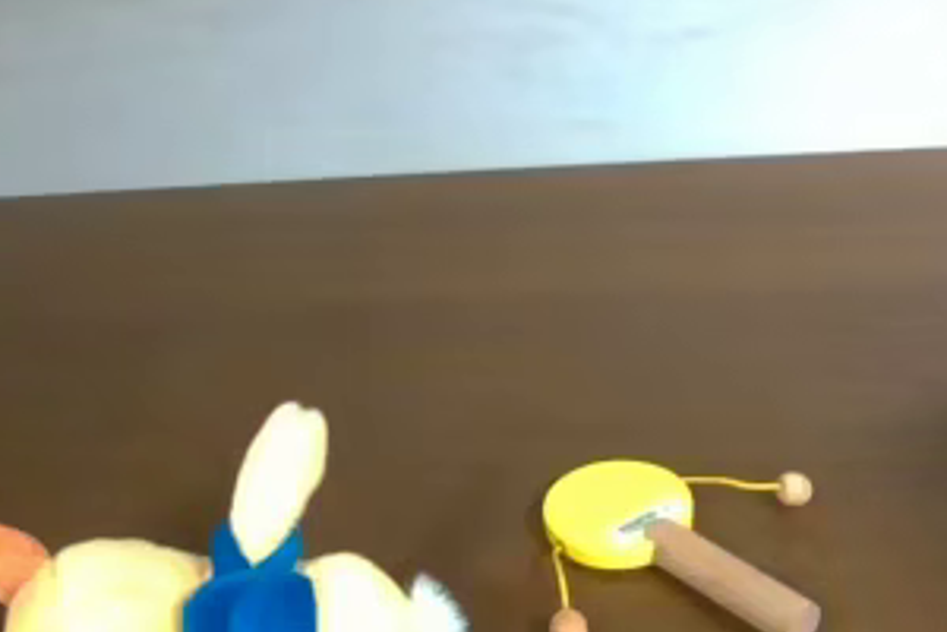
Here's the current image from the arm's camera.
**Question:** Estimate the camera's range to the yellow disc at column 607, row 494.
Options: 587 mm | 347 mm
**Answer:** 347 mm

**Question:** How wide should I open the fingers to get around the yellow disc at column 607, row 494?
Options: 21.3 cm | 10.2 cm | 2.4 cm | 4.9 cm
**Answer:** 4.9 cm

